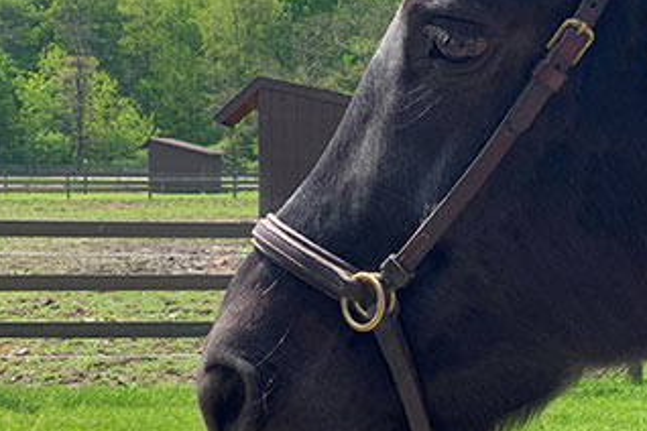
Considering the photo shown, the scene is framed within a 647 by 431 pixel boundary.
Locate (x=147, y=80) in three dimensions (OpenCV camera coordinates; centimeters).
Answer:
(-1205, -942, 7163)

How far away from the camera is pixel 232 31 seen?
63777mm

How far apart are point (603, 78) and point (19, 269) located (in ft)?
53.0

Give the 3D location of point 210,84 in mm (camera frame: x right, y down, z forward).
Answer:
(-7339, -8666, 67642)

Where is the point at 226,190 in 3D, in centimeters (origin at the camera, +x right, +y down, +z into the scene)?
(-375, -105, 4092)

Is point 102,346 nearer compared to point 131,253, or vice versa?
point 102,346

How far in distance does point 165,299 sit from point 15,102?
55610 mm

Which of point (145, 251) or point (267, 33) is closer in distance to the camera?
point (145, 251)

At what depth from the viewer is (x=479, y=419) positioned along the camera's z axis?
1.63m

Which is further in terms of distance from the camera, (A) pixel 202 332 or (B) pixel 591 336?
(A) pixel 202 332

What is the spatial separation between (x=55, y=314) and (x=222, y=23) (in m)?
54.0

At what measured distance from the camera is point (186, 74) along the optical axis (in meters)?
70.3

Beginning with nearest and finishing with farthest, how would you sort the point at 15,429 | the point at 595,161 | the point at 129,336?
the point at 595,161 < the point at 15,429 < the point at 129,336

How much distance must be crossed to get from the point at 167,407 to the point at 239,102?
4.89 metres

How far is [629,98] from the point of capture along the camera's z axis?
1.48m

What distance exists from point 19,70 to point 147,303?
2320 inches

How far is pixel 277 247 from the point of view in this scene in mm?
1630

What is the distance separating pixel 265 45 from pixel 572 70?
202 ft

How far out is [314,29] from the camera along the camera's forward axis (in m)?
50.9

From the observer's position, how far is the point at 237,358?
1.61m

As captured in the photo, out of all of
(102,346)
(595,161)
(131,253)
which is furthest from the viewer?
(131,253)

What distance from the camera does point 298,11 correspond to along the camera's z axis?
68.2 m

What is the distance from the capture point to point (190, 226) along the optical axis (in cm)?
949
